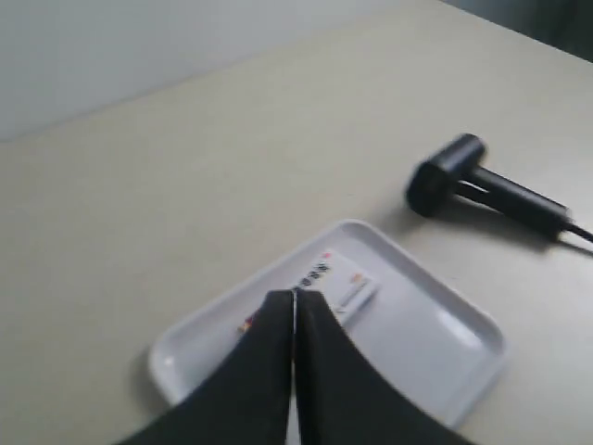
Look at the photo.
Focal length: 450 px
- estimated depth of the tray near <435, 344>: 38.9cm
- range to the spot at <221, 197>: 51.1cm
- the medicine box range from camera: 39.1cm
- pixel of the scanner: <483, 182>
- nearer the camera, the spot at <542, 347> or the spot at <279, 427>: the spot at <279, 427>
